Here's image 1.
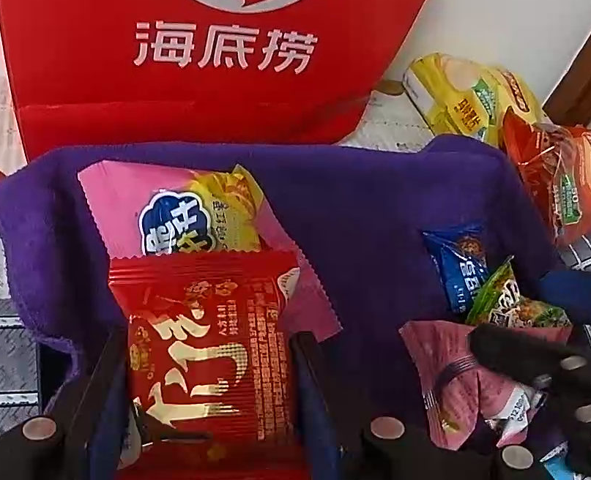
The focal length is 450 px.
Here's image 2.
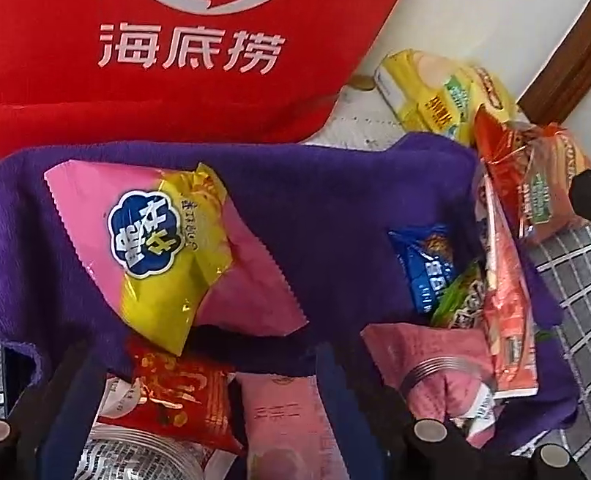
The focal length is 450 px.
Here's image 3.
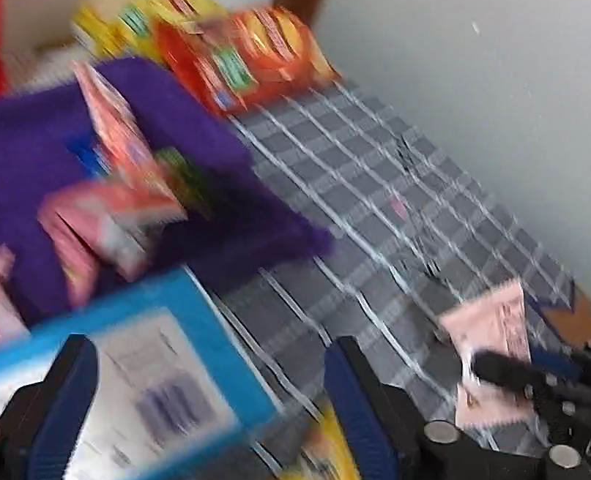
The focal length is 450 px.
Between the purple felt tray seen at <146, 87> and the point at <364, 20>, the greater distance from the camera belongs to the point at <364, 20>.
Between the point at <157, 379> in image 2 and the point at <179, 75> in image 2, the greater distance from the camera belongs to the point at <179, 75> in image 2.
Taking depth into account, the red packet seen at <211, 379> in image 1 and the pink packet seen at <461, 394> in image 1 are 14.9 cm apart.
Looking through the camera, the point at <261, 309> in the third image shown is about 29.5 cm away.
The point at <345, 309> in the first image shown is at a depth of 25.0 cm.
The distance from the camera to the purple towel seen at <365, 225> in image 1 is 28.6 cm.
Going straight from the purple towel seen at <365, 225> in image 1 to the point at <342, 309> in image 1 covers 6.3 cm.
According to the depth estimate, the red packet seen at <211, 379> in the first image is 10.2 cm from the camera.
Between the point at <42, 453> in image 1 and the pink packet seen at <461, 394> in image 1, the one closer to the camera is the point at <42, 453> in image 1.
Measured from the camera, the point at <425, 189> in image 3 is 43.8 cm away.
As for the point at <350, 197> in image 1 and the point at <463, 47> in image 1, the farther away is the point at <463, 47> in image 1.
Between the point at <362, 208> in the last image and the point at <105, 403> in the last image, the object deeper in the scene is the point at <362, 208> in the last image.
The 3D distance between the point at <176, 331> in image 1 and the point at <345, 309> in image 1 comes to 15.7 cm.
